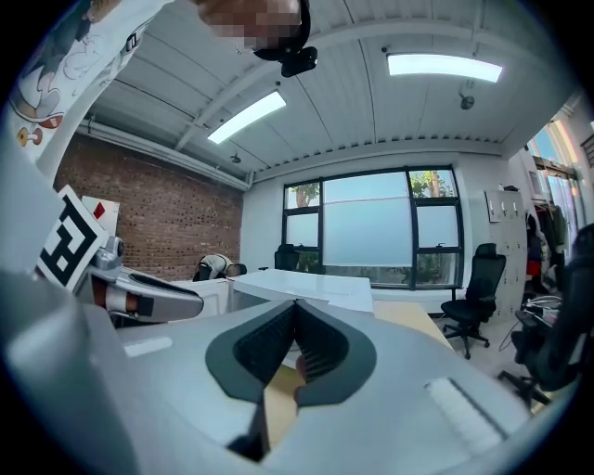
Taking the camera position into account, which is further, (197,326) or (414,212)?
(414,212)

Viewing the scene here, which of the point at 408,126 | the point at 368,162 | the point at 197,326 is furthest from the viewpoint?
the point at 368,162

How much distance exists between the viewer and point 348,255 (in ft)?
7.866

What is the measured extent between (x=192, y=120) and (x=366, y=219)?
3.093 meters

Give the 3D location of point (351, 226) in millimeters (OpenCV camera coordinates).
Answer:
(989, -146, 2423)

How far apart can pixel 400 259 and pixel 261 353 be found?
2667 millimetres

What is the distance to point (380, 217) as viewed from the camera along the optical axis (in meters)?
2.226

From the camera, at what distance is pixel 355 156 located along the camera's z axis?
2229 millimetres

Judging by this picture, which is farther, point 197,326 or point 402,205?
point 402,205

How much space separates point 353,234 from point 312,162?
62.41 inches

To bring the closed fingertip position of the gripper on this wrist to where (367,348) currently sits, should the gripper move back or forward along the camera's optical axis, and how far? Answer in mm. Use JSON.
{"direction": "back", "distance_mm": 57}

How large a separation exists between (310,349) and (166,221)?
3076 millimetres

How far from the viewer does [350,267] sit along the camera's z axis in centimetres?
235.9

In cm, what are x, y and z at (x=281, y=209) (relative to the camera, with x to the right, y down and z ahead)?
(-31.3, -54.9, 294.2)

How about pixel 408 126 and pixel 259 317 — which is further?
pixel 408 126

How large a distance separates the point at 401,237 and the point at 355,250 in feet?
2.715

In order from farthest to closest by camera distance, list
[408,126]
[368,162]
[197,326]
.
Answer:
[368,162]
[408,126]
[197,326]

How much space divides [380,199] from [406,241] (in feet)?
2.826

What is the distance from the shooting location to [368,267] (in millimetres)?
2239

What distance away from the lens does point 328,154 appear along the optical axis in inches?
96.37

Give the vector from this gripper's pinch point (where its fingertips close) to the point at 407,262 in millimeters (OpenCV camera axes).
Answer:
(1881, 404, 1864)

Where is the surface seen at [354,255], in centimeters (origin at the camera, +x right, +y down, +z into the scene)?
(102.1, 36.6, 236.0)

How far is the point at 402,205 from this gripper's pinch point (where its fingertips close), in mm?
2761

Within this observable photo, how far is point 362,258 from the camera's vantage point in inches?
90.53

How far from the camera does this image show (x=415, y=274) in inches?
74.61

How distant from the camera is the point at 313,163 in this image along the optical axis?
256.3 centimetres

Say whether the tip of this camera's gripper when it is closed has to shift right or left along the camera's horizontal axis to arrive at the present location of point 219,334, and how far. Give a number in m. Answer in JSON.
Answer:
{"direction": "left", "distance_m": 0.032}
